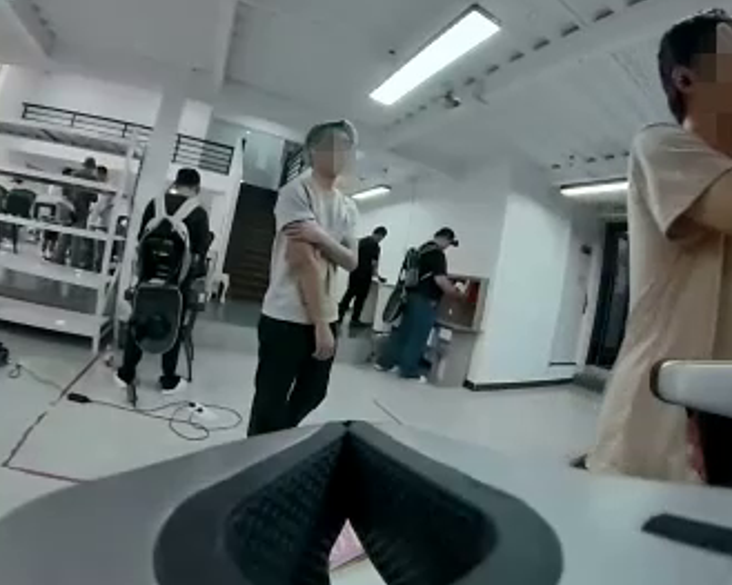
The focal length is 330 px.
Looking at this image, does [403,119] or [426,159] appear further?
[426,159]

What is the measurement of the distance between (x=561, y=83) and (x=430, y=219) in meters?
2.593

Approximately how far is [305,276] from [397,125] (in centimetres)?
296.2

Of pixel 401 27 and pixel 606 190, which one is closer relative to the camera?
pixel 401 27

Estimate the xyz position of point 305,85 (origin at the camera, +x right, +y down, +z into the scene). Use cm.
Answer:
(-58.5, -207.8, 294.7)

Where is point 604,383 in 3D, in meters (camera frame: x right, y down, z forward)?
(3.459, 1.374, 4.326)

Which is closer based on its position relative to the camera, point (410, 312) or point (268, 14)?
point (268, 14)

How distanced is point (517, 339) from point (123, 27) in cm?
533.5

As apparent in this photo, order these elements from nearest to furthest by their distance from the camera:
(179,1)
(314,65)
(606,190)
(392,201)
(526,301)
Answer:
1. (179,1)
2. (314,65)
3. (606,190)
4. (526,301)
5. (392,201)

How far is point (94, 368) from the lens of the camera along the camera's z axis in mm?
2049

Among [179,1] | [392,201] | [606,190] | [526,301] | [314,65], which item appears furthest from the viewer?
[392,201]

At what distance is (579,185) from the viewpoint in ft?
10.398

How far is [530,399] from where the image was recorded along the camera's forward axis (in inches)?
142.47

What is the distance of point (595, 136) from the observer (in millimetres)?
2841

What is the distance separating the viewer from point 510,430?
2.716 metres

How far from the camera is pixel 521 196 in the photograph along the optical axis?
3.738 meters

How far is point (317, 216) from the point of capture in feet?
4.036

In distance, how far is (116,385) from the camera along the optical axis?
6.349 ft

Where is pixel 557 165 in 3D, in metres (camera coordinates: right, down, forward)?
(2.430, -1.548, 3.743)

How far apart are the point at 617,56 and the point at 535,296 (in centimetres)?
289.4

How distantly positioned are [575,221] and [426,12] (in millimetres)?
3717

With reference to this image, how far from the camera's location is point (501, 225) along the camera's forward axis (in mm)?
3657

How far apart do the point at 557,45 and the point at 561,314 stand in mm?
3610
